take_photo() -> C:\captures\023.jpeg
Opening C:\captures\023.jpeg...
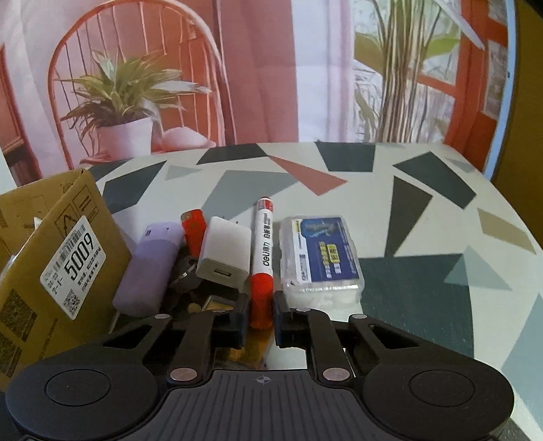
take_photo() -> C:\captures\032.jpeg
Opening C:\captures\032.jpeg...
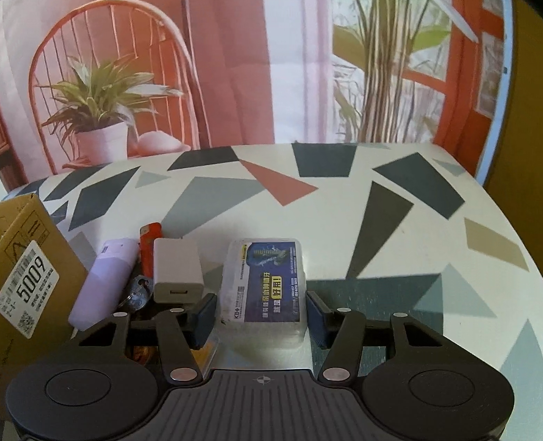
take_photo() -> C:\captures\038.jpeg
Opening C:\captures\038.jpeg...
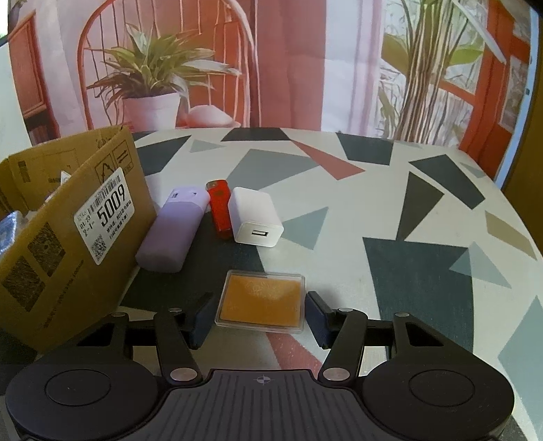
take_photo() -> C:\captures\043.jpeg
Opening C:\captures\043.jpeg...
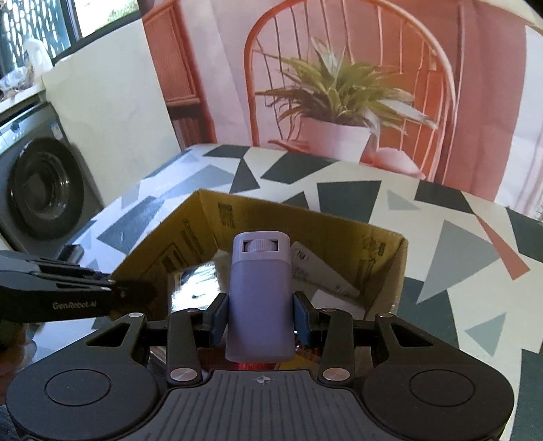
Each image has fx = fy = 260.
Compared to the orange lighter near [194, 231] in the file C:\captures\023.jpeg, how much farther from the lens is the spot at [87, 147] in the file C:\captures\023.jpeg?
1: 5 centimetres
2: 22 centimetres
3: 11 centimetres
2

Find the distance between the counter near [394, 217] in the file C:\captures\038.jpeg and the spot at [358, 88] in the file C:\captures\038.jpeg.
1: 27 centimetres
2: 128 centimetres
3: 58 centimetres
1

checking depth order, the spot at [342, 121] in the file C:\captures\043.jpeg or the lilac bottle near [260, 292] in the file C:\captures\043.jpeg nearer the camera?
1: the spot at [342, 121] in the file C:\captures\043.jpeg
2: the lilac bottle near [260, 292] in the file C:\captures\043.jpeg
2

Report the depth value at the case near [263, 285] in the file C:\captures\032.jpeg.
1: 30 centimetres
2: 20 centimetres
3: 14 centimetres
3

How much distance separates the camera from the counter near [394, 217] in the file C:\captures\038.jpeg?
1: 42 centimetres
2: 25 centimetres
2

